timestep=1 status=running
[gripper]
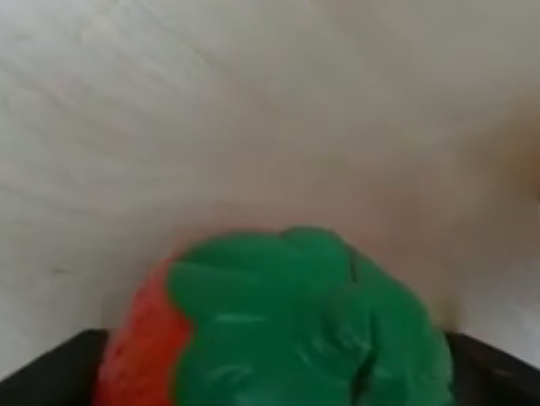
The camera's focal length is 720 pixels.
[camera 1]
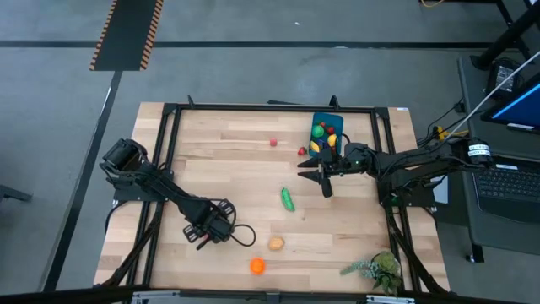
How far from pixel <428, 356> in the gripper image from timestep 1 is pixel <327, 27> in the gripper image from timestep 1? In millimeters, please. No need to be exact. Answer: 40
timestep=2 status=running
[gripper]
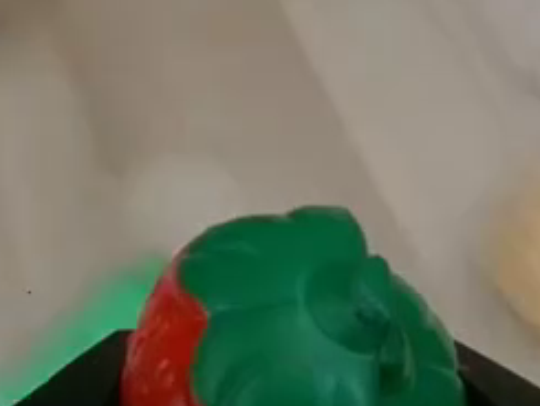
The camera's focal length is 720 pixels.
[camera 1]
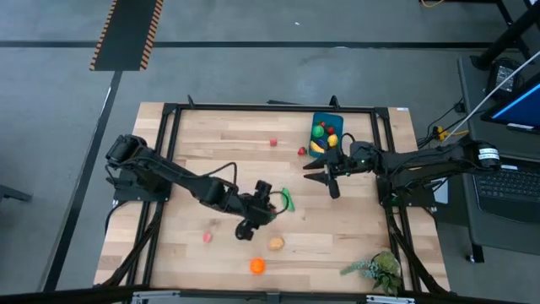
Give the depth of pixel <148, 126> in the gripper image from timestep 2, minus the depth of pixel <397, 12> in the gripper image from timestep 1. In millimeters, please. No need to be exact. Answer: 204
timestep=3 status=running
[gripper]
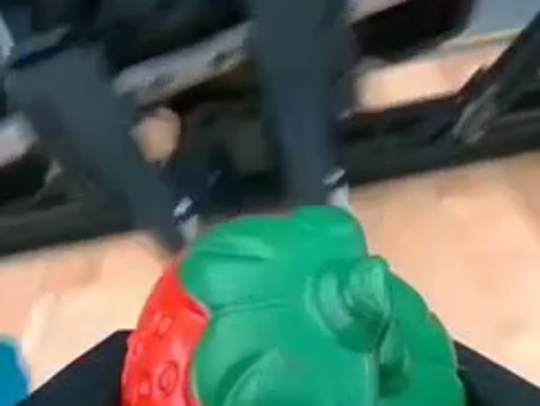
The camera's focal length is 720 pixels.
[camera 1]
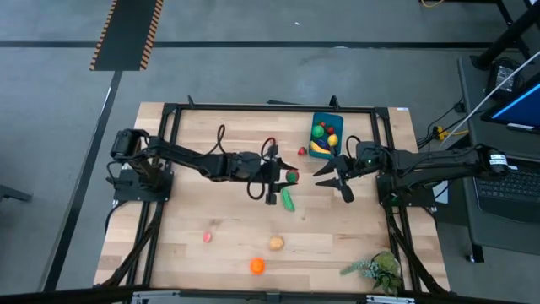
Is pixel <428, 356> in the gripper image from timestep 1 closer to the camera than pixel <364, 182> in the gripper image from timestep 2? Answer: yes
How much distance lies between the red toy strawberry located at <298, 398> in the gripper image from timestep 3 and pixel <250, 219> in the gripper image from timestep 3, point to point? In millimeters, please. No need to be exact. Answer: 27
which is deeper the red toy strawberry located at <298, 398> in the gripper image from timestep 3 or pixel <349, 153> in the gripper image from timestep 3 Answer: pixel <349, 153> in the gripper image from timestep 3
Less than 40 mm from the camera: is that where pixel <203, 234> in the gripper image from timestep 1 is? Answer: no
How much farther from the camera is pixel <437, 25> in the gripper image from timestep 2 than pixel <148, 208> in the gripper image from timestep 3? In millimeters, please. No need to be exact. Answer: 73
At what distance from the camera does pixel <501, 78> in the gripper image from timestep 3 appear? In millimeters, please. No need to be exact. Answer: 481
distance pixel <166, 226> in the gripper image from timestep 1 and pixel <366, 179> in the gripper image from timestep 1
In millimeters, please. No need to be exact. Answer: 27
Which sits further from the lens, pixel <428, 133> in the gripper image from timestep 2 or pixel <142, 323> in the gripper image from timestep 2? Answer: pixel <428, 133> in the gripper image from timestep 2
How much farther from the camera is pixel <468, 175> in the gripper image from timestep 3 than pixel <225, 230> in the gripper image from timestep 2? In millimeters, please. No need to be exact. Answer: 410
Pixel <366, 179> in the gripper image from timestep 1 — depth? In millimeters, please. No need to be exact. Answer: 95
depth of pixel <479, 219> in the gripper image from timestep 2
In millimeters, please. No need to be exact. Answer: 244
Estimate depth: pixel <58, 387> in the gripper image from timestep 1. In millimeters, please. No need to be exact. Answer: 80
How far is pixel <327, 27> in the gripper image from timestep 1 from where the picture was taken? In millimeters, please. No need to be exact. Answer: 88
